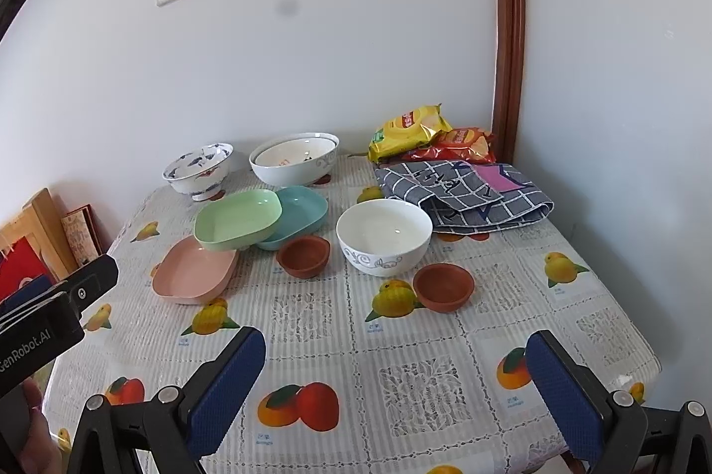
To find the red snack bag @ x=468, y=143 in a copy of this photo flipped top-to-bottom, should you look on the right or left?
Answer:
Right
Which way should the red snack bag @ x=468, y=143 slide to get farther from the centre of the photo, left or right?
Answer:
Right
